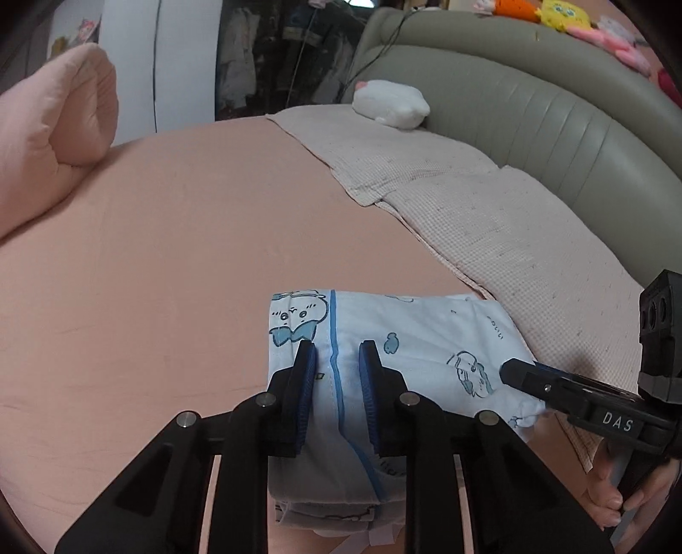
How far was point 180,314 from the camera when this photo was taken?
22.1cm

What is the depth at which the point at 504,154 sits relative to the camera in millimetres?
483

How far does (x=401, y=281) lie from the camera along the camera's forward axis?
29.7 cm

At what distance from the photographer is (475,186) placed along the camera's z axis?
414 millimetres

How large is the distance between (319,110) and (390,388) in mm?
876

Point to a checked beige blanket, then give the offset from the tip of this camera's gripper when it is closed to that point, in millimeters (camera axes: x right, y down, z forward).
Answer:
[469, 204], offset (217, -163, 244)

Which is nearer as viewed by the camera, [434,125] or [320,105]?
[434,125]

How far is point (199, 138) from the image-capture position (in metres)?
0.60

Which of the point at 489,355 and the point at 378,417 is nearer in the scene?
the point at 378,417

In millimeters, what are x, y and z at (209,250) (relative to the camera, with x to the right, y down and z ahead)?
(-150, -40, 288)

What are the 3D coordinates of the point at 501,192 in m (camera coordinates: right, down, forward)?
(0.313, -0.170, 0.401)

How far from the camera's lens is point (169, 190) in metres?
0.38

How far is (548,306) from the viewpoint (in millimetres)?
242

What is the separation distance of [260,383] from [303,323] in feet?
0.31

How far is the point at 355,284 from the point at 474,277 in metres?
0.15

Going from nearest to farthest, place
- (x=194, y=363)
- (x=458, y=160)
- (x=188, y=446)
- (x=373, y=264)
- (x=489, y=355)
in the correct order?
1. (x=188, y=446)
2. (x=489, y=355)
3. (x=194, y=363)
4. (x=373, y=264)
5. (x=458, y=160)

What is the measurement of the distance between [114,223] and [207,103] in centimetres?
131.4

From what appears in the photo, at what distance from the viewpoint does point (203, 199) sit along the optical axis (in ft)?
1.20

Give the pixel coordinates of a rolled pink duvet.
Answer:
(46, 141)

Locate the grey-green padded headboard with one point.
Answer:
(554,119)

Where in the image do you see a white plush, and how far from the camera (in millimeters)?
[392, 104], 592 millimeters
